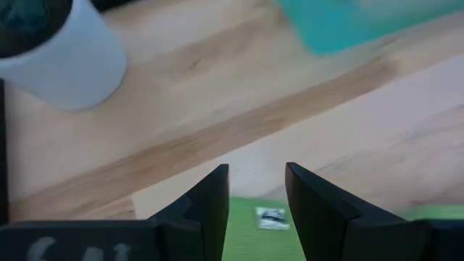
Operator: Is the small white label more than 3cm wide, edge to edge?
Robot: no
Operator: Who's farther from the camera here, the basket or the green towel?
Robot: Looks like the basket.
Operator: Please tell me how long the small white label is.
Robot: Approximately 2.1cm.
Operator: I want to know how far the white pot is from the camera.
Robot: It's 17.8cm away.
